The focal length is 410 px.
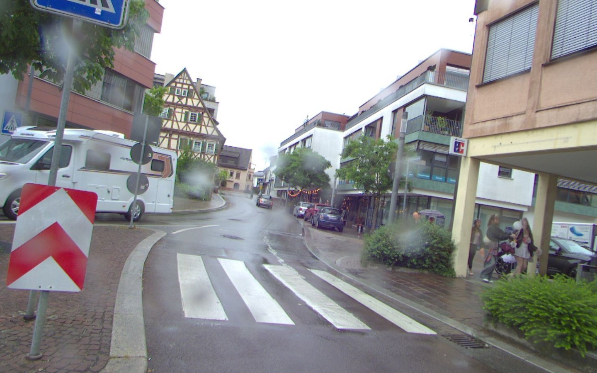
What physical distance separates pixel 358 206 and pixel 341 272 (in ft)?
108

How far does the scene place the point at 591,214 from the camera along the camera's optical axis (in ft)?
91.8

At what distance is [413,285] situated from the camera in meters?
10.5

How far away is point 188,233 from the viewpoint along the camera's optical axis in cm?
1271

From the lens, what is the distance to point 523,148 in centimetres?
911

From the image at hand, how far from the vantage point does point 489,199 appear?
27.1 m

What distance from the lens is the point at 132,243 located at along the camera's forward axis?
8.85 metres

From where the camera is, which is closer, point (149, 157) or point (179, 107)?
point (149, 157)

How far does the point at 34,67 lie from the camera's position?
697cm

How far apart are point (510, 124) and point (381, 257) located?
14.3ft

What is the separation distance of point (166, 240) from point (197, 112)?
36468mm

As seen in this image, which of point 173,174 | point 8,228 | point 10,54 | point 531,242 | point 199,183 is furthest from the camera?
point 199,183

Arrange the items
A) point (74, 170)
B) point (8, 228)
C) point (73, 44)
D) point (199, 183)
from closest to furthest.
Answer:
point (73, 44) < point (8, 228) < point (74, 170) < point (199, 183)

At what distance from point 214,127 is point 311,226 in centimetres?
2130

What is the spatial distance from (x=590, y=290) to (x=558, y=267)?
652 centimetres

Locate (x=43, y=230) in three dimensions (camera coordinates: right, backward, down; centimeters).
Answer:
(-561, -895, 93)

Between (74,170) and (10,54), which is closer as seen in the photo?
(10,54)

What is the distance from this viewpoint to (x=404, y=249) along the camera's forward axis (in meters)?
10.6

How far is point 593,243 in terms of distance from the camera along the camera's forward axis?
13.4m

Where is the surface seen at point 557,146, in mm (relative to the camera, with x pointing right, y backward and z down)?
(5233, -8316, -771)

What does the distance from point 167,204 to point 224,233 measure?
258 centimetres

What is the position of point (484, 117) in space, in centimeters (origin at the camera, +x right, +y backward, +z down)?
(469, -1038, -168)

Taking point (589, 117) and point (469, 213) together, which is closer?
point (589, 117)
